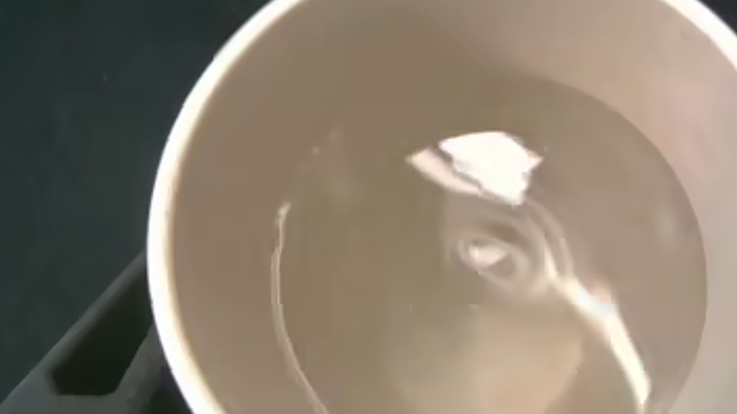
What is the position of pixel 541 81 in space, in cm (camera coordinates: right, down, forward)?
(2.8, -2.0, 10.7)

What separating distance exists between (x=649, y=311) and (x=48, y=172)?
0.552 ft

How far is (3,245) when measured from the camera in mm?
198

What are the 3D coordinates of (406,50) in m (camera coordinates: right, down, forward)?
(0.006, -0.023, 0.101)

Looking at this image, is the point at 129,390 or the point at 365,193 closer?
the point at 129,390

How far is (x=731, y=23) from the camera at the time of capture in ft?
0.58

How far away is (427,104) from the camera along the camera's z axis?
110mm

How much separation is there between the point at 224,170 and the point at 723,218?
0.236 feet

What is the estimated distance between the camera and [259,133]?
3.80 inches

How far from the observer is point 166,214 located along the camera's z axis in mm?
84

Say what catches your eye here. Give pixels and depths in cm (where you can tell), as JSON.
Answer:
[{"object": "water", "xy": [489, 328]}, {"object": "cream-white cup", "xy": [483, 245], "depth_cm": 11.9}]

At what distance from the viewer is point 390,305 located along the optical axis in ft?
0.38

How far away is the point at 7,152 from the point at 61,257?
1.50 inches

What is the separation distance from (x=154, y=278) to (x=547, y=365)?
0.220 ft

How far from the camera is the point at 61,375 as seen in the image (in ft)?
0.29

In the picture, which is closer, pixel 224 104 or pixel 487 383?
pixel 224 104

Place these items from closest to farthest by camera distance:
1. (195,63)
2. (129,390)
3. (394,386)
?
(129,390)
(394,386)
(195,63)

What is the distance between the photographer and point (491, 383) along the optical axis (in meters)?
0.11
